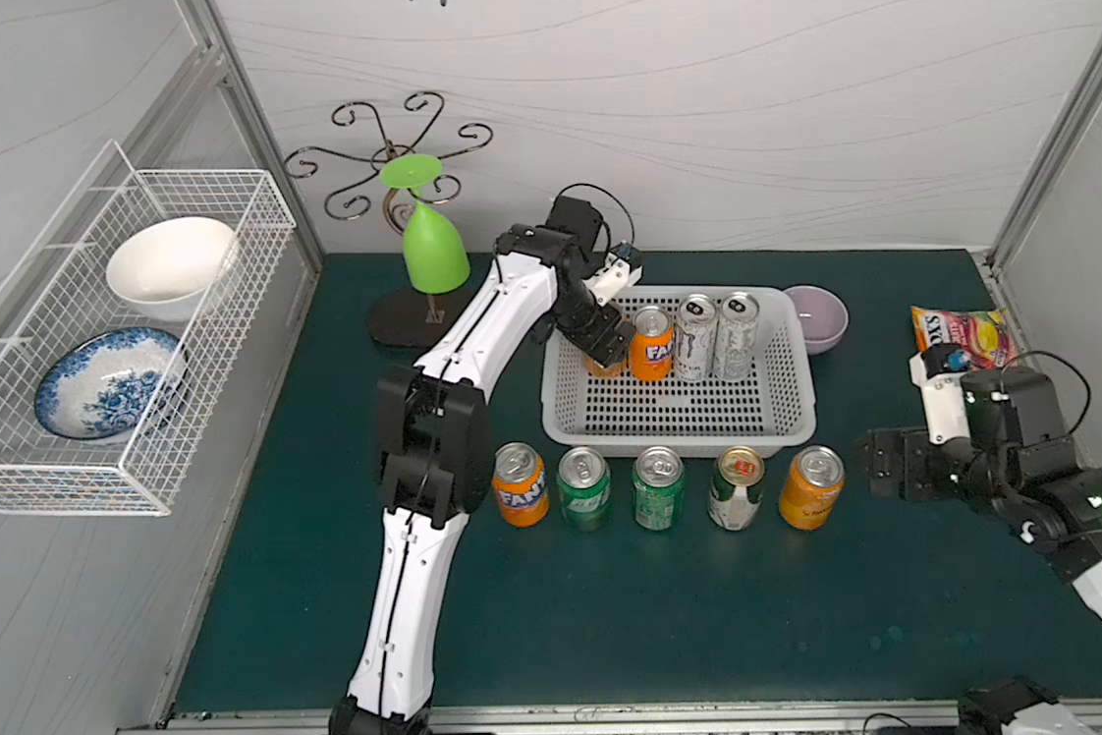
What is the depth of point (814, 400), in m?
0.941
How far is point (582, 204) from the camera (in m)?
0.839
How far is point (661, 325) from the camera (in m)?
1.001
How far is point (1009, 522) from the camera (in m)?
0.554
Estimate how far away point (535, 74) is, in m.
1.009
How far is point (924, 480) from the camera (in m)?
0.677
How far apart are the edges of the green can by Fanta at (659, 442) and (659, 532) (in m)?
0.117
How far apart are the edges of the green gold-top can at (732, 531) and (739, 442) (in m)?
0.120
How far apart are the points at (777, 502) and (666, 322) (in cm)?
28.1
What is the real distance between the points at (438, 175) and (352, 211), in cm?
10.9
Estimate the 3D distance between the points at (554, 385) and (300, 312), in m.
0.529
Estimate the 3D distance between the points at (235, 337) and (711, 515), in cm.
58.8
